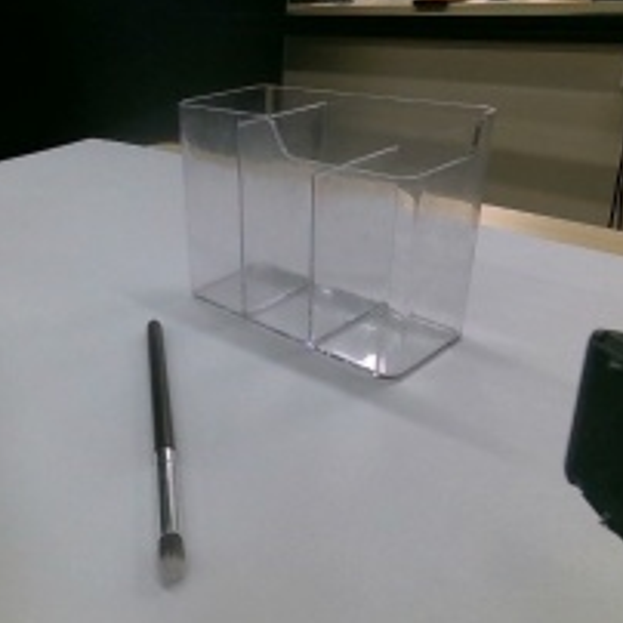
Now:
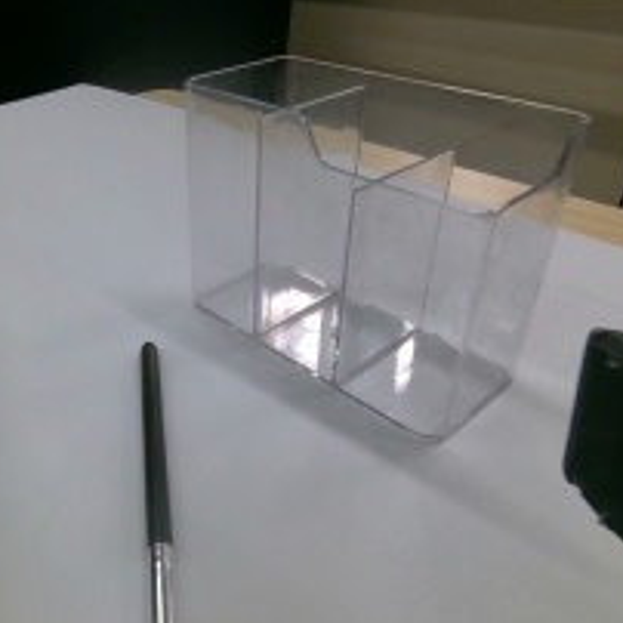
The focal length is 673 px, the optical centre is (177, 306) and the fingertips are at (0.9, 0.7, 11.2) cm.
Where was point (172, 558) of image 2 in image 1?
[176, 462]
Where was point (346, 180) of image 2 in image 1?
[307, 172]
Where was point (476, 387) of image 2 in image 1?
[427, 340]
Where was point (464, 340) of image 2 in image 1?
[416, 305]
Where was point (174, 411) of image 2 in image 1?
[176, 368]
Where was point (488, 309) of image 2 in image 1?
[432, 276]
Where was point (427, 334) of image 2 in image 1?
[387, 305]
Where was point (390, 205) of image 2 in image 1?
[341, 188]
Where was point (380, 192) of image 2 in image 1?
[333, 178]
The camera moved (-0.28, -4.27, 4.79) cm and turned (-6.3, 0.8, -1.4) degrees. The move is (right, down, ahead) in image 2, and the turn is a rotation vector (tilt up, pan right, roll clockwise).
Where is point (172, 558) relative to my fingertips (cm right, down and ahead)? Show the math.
Match in image 1: (176, 462)
Lens distortion: small
Corrected for the turn = (176, 462) rotated by (6.3, -0.8, 1.4) degrees = (164, 386)
Disparity in y = 386 - 558 = -172 px
Pixels from centre = 386 - 306 = 80 px
Depth = (focal length × move down - pixels from centre × move ahead) / disparity = (673 × (-4.27) - 80 × 4.79) / (-172) = (-2873.71 - 383.2) / (-172) = -3256.91 / (-172) = 18.9 cm
Right of the camera = (x - centre x) × depth / focal length = (172 - 177) × 18.9 / 673 = -0.1 cm
Down from the camera = (y - centre y) × depth / focal length = (558 - 306) × 18.9 / 673 = 7.1 cm
From the fingertips = (right, down, depth) - fingertips = (-0.1, 7.1, 18.9) - (0.9, 0.7, 11.2) = (-1.0, 6.4, 7.7) cm
Would closing now pinch that exact spot? no
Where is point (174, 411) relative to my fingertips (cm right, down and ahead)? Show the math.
Match in image 1: (176, 368)
Lens distortion: small
Corrected for the turn = (176, 368) rotated by (6.3, -0.8, 1.4) degrees = (166, 294)
Disparity in y = 294 - 411 = -117 px
Pixels from centre = 294 - 306 = -12 px
Depth = (focal length × move down - pixels from centre × move ahead) / disparity = (673 × (-4.27) - (-12) × 4.79) / (-117) = (-2873.71 - (-57.48)) / (-117) = -2816.23 / (-117) = 24.1 cm
Right of the camera = (x - centre x) × depth / focal length = (174 - 177) × 24.1 / 673 = -0.1 cm
Down from the camera = (y - centre y) × depth / focal length = (411 - 306) × 24.1 / 673 = 3.8 cm
From the fingertips = (right, down, depth) - fingertips = (-0.1, 3.8, 24.1) - (0.9, 0.7, 11.2) = (-1.0, 3.1, 12.9) cm
Would closing now pinch that exact spot? no
